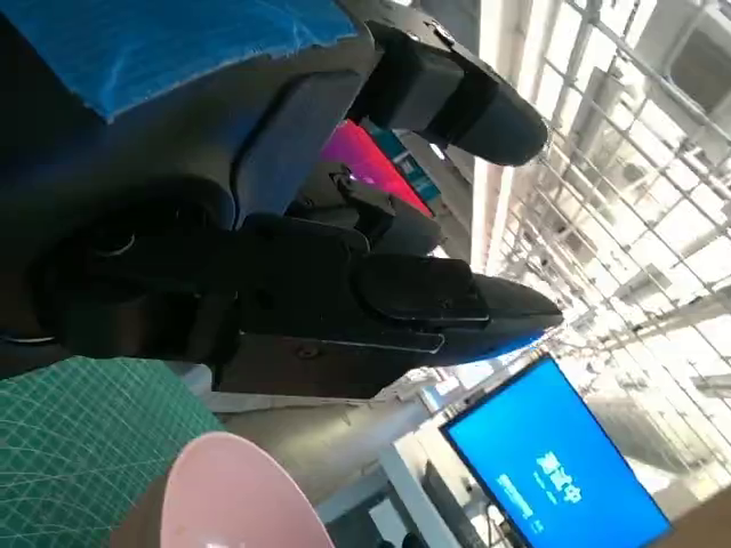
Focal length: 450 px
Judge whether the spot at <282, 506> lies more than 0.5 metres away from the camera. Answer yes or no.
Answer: no
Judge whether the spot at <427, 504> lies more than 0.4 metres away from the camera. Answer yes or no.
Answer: yes
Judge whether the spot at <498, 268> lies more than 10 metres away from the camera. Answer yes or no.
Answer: no
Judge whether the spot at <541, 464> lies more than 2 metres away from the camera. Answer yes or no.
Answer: no
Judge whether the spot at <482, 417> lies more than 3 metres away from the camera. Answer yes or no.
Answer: no
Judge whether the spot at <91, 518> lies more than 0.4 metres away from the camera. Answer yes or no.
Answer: no
